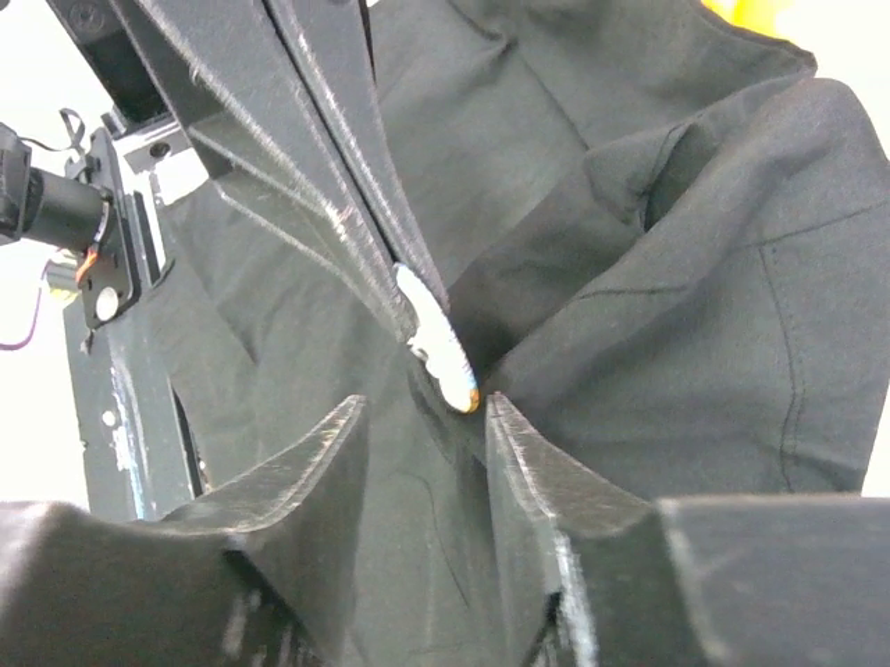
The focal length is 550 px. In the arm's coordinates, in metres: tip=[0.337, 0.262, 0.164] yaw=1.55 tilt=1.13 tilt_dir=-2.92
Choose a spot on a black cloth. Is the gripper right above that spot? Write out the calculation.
Black cloth: at (650, 204)
Where the gripper would land: (566, 423)
Offset right in the image ≈ 0.054 m
Offset up in the image ≈ 0.082 m
Image right, in the arm's axes = (cos(yaw), sin(yaw)) = (cos(1.55), sin(1.55)) = (0.021, 1.000)
Image up, in the arm's axes = (-sin(yaw), cos(yaw)) = (-1.000, 0.021)
Move = offset right × image right + offset up × image up = 0.054 × (0.021, 1.000) + 0.082 × (-1.000, 0.021) = (-0.081, 0.056) m
Target = tip + move = (0.337, 0.262) + (-0.081, 0.056) = (0.256, 0.318) m
Length of the move = √((-0.081)² + 0.056²) = 0.098 m
Lined up (within 0.02 m)? 0.098 ≥ 0.02, so no
